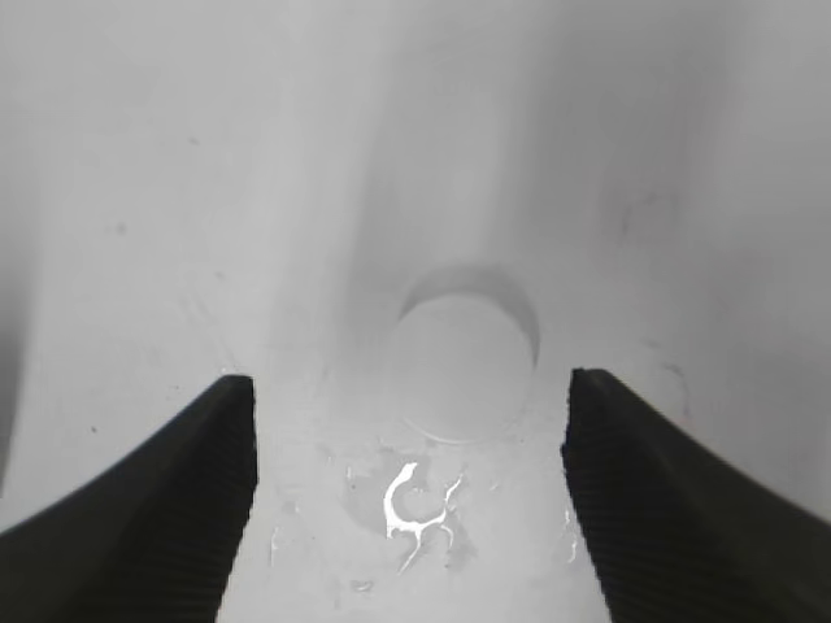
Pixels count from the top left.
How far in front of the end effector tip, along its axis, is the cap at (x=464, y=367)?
approx. 4.6 cm

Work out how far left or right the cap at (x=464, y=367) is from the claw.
1.5 cm to the right

